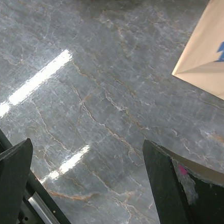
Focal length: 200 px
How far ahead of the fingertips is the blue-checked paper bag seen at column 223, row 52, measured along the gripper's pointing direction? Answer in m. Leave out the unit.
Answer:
0.090
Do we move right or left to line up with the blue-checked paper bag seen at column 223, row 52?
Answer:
right
